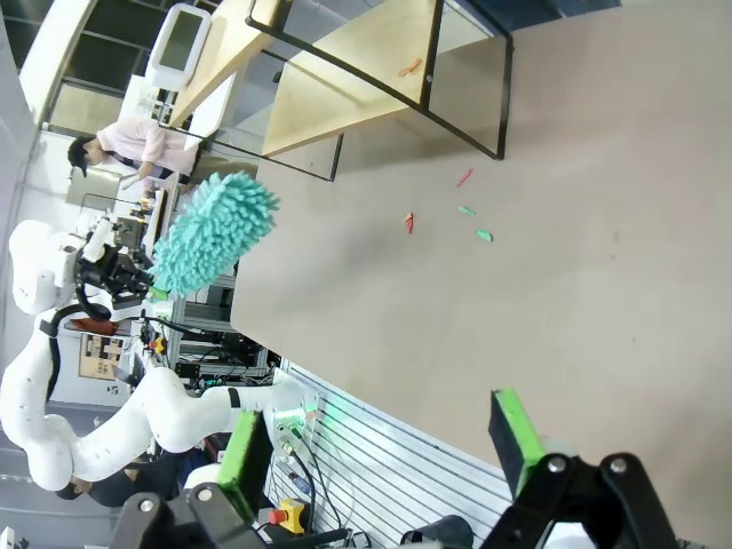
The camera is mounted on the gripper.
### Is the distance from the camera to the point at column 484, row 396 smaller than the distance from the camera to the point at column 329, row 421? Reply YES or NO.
YES

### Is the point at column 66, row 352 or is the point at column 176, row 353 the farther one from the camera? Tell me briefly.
The point at column 66, row 352 is further.

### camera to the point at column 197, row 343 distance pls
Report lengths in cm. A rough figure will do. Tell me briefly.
Estimated at 278 cm.

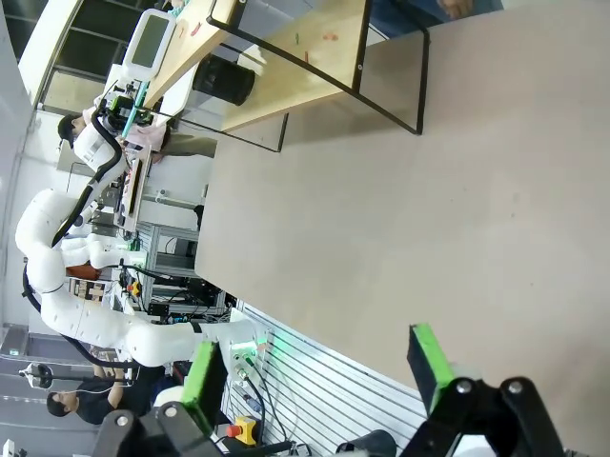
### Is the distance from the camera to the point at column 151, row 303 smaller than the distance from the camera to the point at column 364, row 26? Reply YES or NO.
NO

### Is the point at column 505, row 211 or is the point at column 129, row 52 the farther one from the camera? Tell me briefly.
The point at column 129, row 52 is further.

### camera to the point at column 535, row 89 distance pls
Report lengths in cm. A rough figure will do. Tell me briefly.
Estimated at 36 cm.

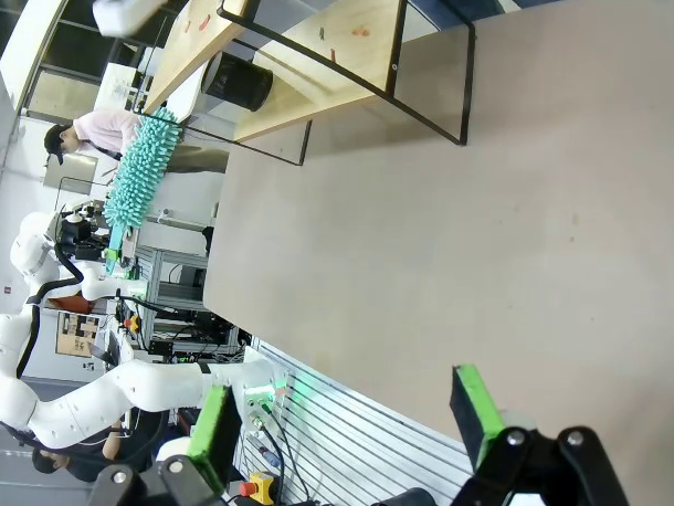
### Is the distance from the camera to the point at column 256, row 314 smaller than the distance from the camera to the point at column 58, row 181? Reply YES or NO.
YES

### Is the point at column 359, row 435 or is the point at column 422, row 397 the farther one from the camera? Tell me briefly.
The point at column 359, row 435 is further.

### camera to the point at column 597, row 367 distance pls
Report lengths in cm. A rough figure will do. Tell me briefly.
Estimated at 33 cm.

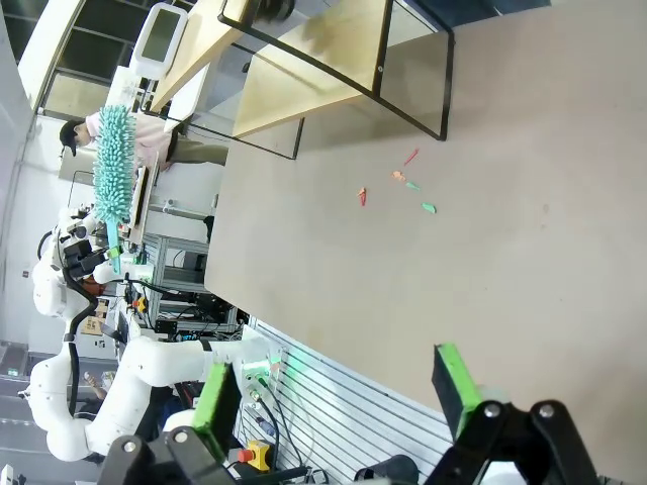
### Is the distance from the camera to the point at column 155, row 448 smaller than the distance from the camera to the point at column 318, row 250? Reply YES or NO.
YES

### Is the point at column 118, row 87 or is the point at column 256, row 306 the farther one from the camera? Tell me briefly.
The point at column 118, row 87 is further.

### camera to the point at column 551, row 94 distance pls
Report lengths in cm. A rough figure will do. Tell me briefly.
Estimated at 38 cm.

